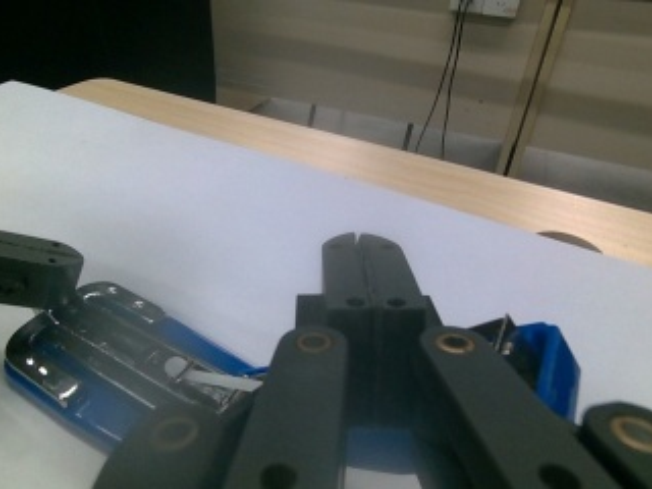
Q: depth of the point at (600,139)
A: 1.23 meters
Q: What's the camera's distance to the point at (475,318)?
A: 0.22 meters
Q: how far is it the point at (600,139) to the point at (616,196)
A: 0.16 meters
Q: Is the point at (490,180) nearer the camera than the point at (561,131) is? Answer yes or no.
A: Yes
Q: Give an estimate of the distance between the point at (490,180) and the point at (561,131).
A: 1.08 meters
Q: Pick the farther one: the point at (616,196) or the point at (53,60).
A: The point at (616,196)
